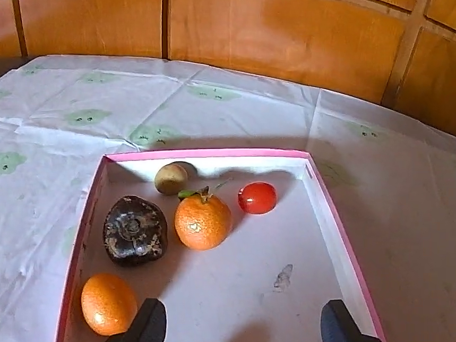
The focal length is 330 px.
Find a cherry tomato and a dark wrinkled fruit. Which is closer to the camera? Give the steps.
Cherry tomato: at (258, 196), depth ≈ 26.1 cm
Dark wrinkled fruit: at (134, 228), depth ≈ 21.7 cm
Depths: 21.7 < 26.1
Closer to the camera: dark wrinkled fruit
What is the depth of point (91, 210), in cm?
23.3
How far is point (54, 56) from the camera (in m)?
0.522
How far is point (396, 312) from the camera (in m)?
0.227
